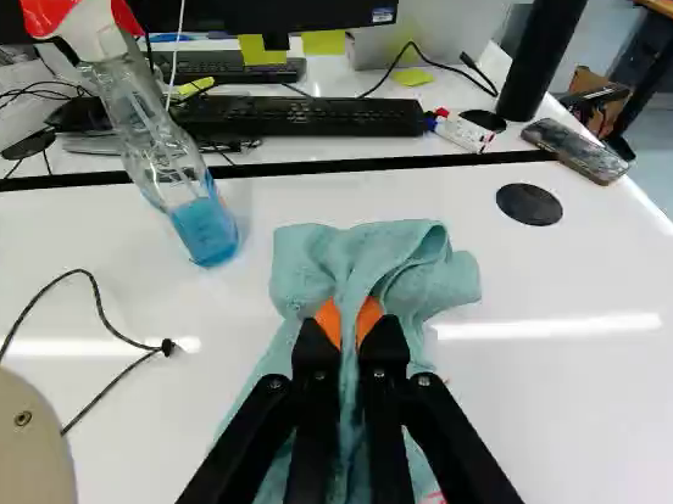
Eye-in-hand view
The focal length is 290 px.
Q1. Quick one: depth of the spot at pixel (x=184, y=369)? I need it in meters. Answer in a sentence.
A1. Looking through the camera, the spot at pixel (x=184, y=369) is about 0.28 m away.

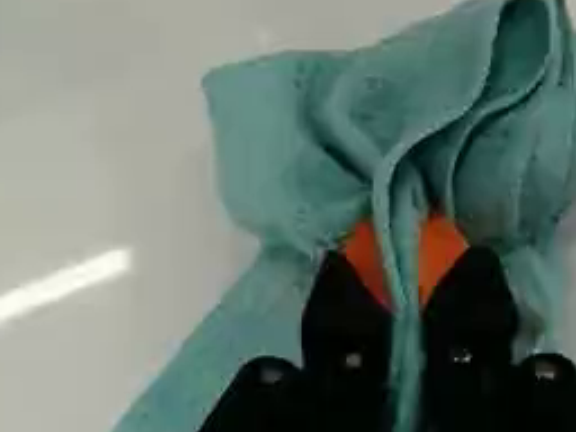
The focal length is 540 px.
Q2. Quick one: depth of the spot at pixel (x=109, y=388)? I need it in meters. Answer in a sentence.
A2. Looking through the camera, the spot at pixel (x=109, y=388) is about 0.24 m away.

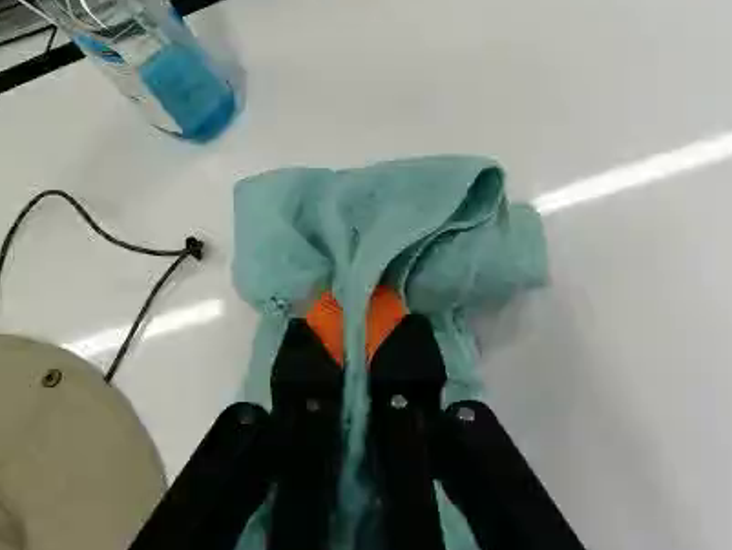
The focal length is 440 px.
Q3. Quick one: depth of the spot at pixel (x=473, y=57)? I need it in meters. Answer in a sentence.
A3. Looking through the camera, the spot at pixel (x=473, y=57) is about 0.32 m away.

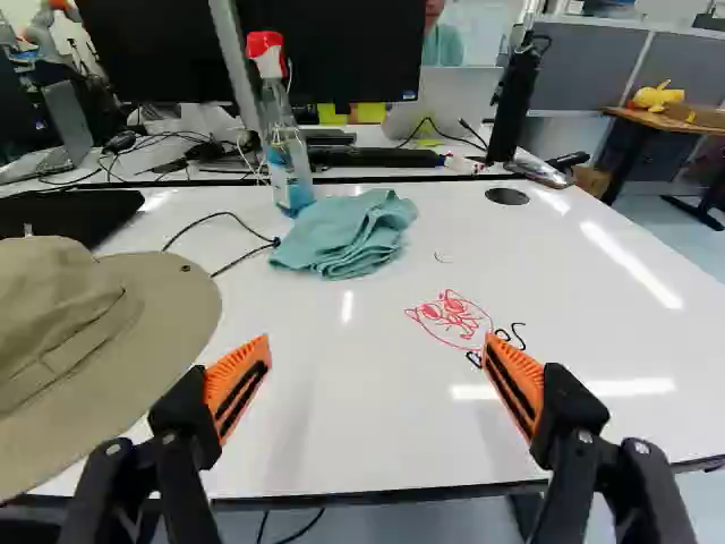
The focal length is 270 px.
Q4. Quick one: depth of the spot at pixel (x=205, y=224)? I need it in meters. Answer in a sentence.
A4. Looking through the camera, the spot at pixel (x=205, y=224) is about 0.50 m away.

